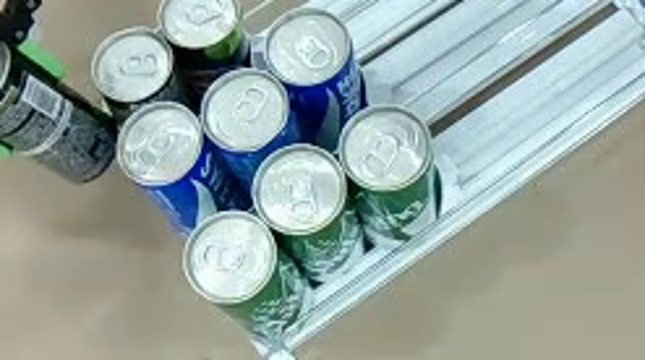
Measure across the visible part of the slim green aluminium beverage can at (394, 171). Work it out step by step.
Physical size: about 4.4 cm
Edge pixels: (355, 185), (431, 158)
Size in the image = sqrt((431 - 355)^2 + (185 - 158)^2) = 81 px
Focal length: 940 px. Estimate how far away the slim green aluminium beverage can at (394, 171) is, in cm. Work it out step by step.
Depth = focal length * physical size / size in the image = 940 * 4.4 / 81 = 51.1 cm
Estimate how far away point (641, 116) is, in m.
0.666
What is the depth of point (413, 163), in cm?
51.4
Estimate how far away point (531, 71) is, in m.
0.676
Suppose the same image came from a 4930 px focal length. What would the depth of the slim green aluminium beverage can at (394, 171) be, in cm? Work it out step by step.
Depth = focal length * physical size / size in the image = 4930 * 4.4 / 81 = 267.8 cm
